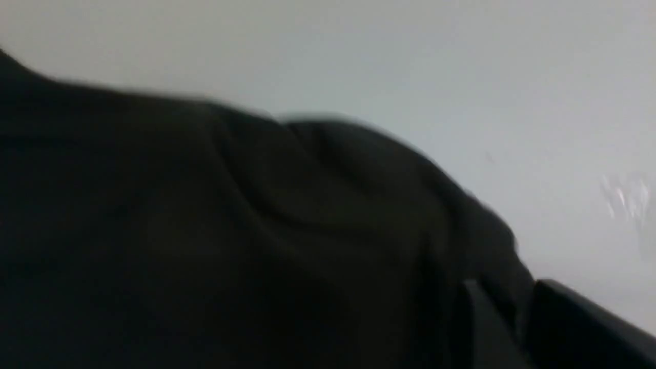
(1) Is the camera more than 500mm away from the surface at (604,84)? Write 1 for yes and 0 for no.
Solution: 0
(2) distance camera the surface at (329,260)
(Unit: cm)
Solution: 21.9cm
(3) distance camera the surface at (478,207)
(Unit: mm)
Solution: 223mm
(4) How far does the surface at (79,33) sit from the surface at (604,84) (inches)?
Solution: 10.4in
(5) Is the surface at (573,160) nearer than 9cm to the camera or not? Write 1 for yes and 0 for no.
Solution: 0
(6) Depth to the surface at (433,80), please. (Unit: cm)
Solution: 23.1cm
